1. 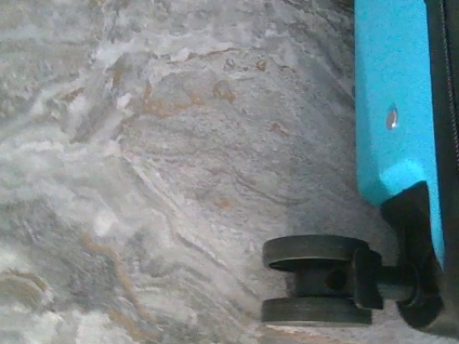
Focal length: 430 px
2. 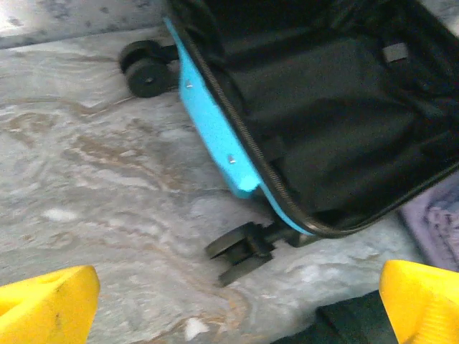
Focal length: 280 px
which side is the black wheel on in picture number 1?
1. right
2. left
1
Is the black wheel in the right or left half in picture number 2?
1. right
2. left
2
